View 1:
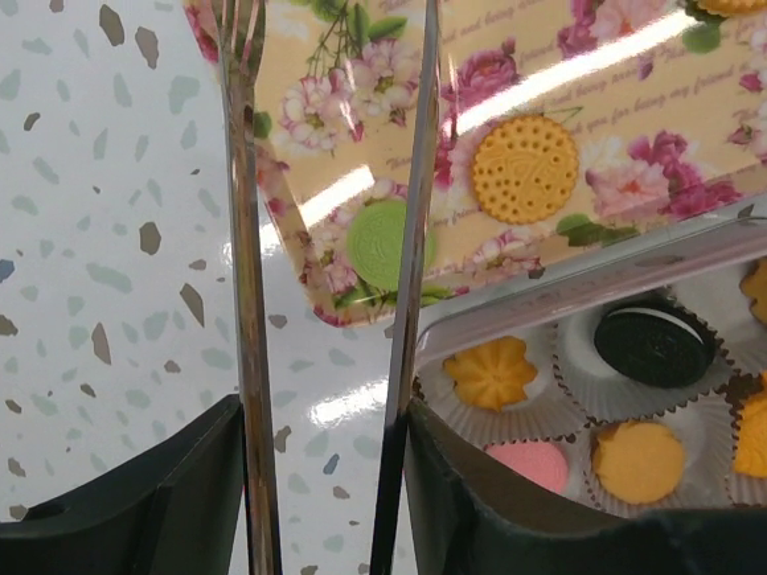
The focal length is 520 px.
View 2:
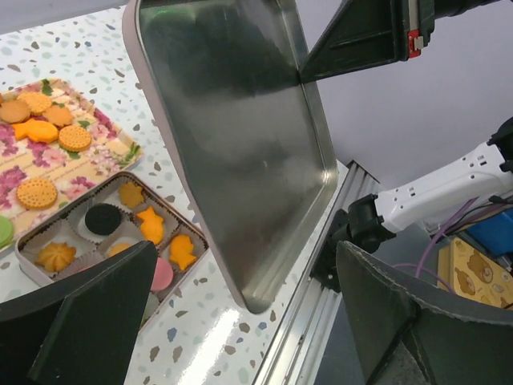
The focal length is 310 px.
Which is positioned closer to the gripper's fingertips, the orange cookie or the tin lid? the tin lid
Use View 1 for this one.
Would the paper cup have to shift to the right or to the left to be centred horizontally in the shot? left
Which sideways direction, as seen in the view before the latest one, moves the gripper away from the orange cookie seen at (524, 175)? left
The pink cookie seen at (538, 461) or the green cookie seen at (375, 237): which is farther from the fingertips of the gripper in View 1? the pink cookie
